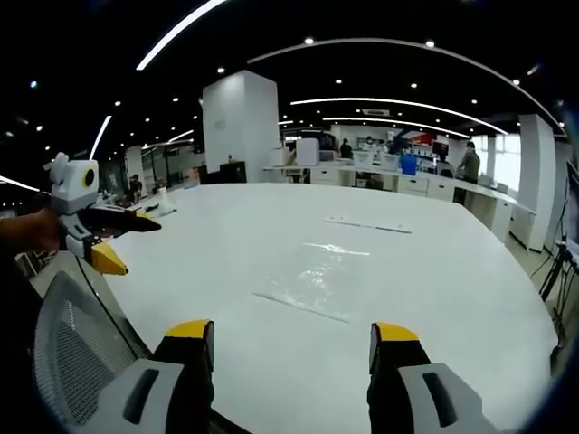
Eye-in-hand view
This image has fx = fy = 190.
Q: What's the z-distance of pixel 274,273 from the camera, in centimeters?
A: 37.6
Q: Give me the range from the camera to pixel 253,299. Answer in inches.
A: 12.1
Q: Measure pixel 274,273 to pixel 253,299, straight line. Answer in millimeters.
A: 81
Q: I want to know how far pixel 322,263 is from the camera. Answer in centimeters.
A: 40.3
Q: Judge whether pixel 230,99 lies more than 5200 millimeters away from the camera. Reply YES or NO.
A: NO.
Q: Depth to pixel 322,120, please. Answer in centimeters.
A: 494.8
